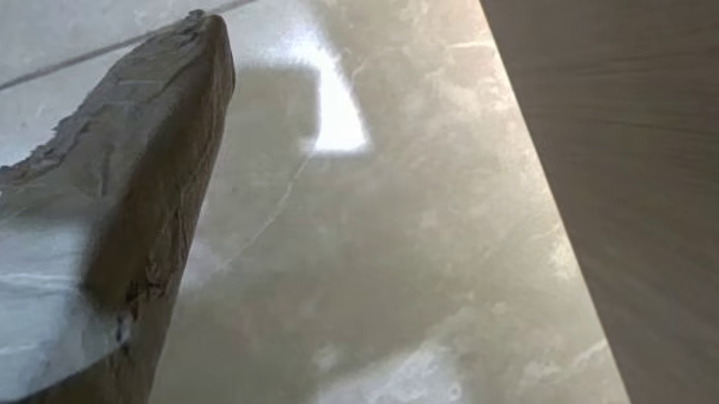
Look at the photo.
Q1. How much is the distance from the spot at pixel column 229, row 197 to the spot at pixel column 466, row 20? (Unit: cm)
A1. 19.8 cm.

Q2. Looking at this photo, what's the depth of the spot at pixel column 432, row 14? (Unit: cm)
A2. 59.1 cm.

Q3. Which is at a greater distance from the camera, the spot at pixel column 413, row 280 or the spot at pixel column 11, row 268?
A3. The spot at pixel column 413, row 280.

